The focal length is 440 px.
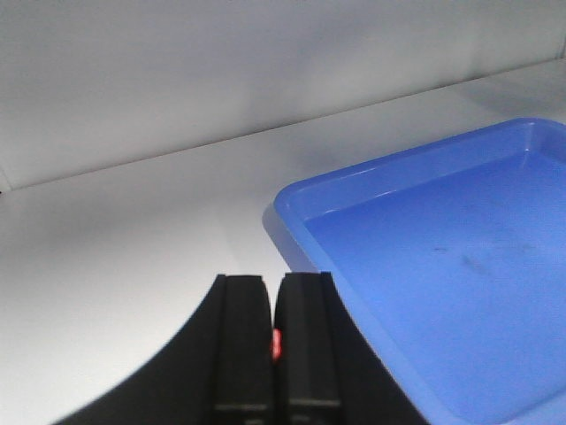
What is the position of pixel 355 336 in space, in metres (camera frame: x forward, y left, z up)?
(0.088, -0.016, -0.029)

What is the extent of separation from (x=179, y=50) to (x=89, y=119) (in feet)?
0.414

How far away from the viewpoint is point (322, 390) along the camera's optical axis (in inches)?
2.88

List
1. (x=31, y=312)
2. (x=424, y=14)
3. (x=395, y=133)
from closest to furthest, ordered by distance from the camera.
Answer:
(x=31, y=312)
(x=395, y=133)
(x=424, y=14)

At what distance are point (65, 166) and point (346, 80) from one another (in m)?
0.368

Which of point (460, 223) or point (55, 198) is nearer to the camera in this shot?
point (460, 223)

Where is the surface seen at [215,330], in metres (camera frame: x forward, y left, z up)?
(0.087, 0.011, -0.027)

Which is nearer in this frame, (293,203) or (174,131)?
(293,203)

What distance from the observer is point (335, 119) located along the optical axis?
57.8 cm

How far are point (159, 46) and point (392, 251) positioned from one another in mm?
327

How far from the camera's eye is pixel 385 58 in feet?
1.948

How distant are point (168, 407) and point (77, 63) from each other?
466 mm

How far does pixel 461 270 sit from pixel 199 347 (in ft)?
0.984

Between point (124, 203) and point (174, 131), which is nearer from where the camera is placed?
point (124, 203)

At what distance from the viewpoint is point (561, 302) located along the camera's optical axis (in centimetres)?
30.4

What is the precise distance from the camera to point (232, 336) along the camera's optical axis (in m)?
0.086

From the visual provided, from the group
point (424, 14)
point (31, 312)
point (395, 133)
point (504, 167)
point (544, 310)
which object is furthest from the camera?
point (424, 14)

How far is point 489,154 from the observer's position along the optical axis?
0.455m

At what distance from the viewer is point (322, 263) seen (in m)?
0.313

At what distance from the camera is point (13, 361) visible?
0.997 feet

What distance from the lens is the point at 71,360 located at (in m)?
0.302

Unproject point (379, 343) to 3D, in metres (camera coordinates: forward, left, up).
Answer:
(0.256, -0.062, -0.088)

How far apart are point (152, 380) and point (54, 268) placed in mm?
355
